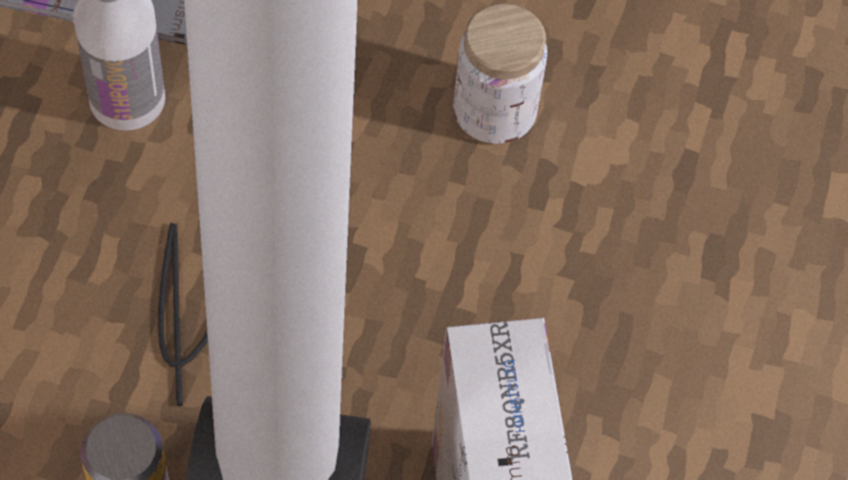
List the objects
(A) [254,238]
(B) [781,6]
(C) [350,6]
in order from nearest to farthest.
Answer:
(C) [350,6]
(A) [254,238]
(B) [781,6]

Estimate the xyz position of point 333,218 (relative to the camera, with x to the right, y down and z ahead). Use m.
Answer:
(-0.044, -0.011, 0.988)

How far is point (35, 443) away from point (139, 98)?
0.278 m

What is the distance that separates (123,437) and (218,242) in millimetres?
354

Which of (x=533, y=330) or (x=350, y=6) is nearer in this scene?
(x=350, y=6)

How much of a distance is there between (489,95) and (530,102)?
0.040m

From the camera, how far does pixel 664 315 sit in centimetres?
152.5

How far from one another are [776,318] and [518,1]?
342 mm

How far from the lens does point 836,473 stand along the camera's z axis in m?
1.470

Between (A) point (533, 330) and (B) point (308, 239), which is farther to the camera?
(A) point (533, 330)

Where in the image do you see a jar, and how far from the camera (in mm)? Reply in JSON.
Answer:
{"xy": [500, 73], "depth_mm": 1500}

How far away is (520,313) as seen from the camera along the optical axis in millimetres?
1520

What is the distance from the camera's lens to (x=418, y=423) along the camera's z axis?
1.474 metres

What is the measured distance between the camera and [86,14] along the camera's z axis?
57.96 inches

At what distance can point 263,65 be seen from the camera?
2.819 ft

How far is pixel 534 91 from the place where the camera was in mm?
1538

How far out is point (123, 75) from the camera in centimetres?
151.2

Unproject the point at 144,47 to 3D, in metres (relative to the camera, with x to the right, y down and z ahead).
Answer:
(-0.207, -0.143, 1.497)
